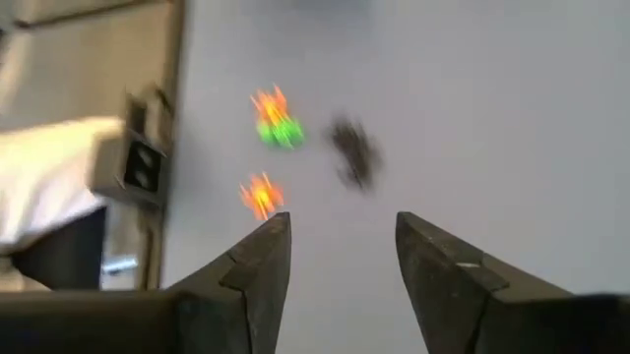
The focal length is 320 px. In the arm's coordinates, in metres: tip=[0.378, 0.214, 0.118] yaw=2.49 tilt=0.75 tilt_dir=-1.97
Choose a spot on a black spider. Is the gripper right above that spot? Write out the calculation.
Black spider: at (348, 138)
Spot straight below the gripper: (368, 263)
Gap right in the image: about -0.010 m
Gap up in the image: about 0.093 m
Image right, in the arm's axes = (cos(yaw), sin(yaw)) = (cos(2.49), sin(2.49)) = (-0.795, 0.606)
Image up, in the arm's axes = (-sin(yaw), cos(yaw)) = (-0.606, -0.795)
Move = gap right * image right + gap up * image up = -0.010 * (-0.795, 0.606) + 0.093 * (-0.606, -0.795) = (-0.048, -0.080) m
Target = tip + move = (0.378, 0.214) + (-0.048, -0.080) = (0.330, 0.134) m
Length of the move = sqrt((-0.048)^2 + (-0.080)^2) = 0.093 m
Lined up (within 0.02 m)? 0.093 >= 0.02, so no
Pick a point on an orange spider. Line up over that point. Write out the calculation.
Orange spider: at (263, 197)
Spot straight below the gripper: (368, 263)
Gap right in the image: about -0.076 m
Gap up in the image: about 0.049 m
Image right, in the arm's axes = (cos(yaw), sin(yaw)) = (cos(2.49), sin(2.49)) = (-0.795, 0.606)
Image up, in the arm's axes = (-sin(yaw), cos(yaw)) = (-0.606, -0.795)
Move = gap right * image right + gap up * image up = -0.076 * (-0.795, 0.606) + 0.049 * (-0.606, -0.795) = (0.031, -0.085) m
Target = tip + move = (0.378, 0.214) + (0.031, -0.085) = (0.409, 0.129) m
Length of the move = sqrt(0.031^2 + (-0.085)^2) = 0.090 m
Lined up already (within 0.02 m)? 0.090 >= 0.02, so no
